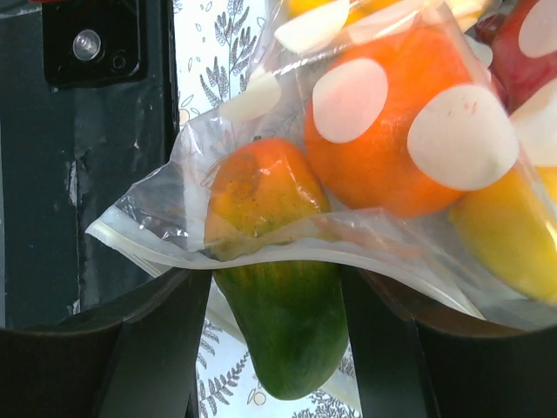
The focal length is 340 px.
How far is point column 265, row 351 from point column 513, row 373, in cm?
distance from point column 265, row 351 to point column 513, row 373 is roughly 10.2 centimetres
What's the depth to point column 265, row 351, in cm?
Point column 265, row 351 appears at a camera distance of 13.4 centimetres.
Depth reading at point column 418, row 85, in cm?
Measured from the camera, point column 418, row 85 is 10.5 centimetres away.
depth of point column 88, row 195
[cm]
Point column 88, row 195 appears at a camera distance of 21.9 centimetres.
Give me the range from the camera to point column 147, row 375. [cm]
In camera coordinates, point column 147, row 375 has a depth of 7.7 centimetres.
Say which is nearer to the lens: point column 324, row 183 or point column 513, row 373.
Between point column 324, row 183 and point column 513, row 373, the one more in the foreground is point column 513, row 373.
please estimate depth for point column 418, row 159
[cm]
Point column 418, row 159 is at a depth of 10.7 centimetres.
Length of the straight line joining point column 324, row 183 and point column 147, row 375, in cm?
Going straight from point column 324, row 183 to point column 147, row 375 covers 8.3 centimetres.
